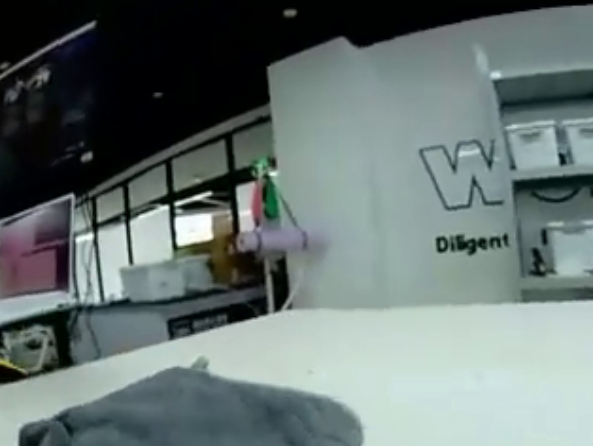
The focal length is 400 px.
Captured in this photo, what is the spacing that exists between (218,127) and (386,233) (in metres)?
2.555

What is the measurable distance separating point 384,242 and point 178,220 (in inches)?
117.89

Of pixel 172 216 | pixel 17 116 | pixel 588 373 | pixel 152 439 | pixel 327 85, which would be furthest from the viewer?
pixel 172 216

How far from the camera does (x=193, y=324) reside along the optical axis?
2.421 meters

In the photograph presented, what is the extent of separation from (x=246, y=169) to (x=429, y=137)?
7.277 feet

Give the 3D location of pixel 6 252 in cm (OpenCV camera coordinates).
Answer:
(-77.7, 4.1, 87.0)

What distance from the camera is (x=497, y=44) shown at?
7.945 feet

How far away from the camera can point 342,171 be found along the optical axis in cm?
292.9

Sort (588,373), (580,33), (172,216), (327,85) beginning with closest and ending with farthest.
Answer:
(588,373) → (580,33) → (327,85) → (172,216)

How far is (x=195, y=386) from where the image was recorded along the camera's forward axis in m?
0.281

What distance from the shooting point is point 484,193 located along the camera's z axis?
8.134ft

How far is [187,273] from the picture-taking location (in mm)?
2747

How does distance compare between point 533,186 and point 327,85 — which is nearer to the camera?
point 533,186

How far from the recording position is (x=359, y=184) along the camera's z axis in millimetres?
2869

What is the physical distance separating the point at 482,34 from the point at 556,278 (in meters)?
1.831

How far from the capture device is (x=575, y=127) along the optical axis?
1642 mm

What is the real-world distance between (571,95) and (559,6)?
2.644 ft

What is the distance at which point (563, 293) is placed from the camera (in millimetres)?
2055

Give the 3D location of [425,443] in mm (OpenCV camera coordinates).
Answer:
(107, 173, 275)

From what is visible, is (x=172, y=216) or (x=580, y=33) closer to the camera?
(x=580, y=33)

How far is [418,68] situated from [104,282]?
5.336 meters

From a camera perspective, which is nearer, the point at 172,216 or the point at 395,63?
the point at 395,63

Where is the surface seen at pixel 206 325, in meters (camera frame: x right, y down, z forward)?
(-0.589, 0.663, 2.509)
